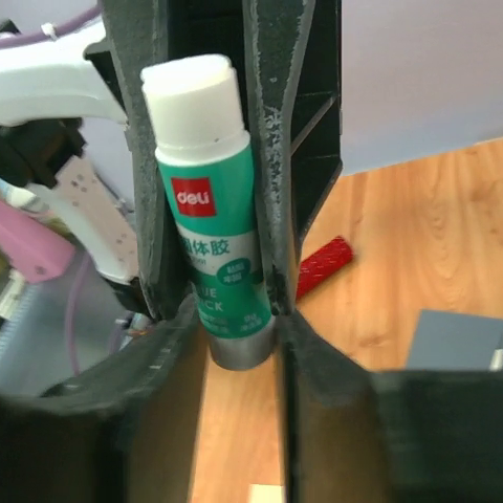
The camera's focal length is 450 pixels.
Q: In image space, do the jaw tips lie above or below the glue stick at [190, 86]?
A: In the picture, the jaw tips are below the glue stick at [190, 86].
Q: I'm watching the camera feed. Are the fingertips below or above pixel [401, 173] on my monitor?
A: In the camera image, the fingertips are below pixel [401, 173].
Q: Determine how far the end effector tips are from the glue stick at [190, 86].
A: About 86 mm from the glue stick at [190, 86].
